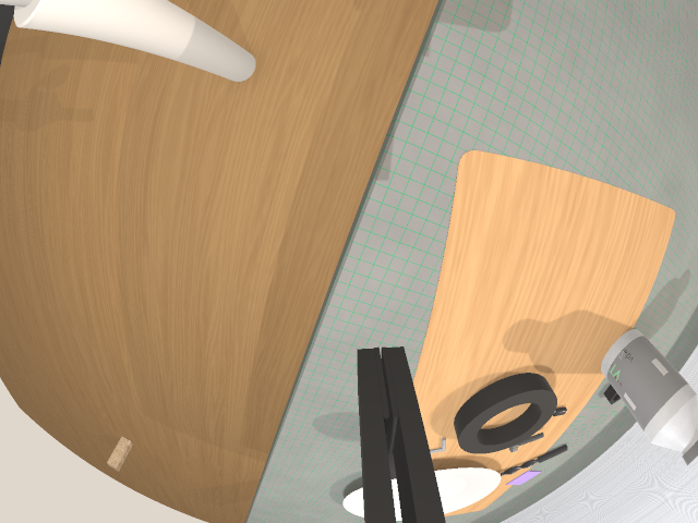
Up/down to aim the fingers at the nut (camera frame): down
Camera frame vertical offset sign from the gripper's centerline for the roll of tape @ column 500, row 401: down
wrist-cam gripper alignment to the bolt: 23 centimeters to the right and 24 centimeters down
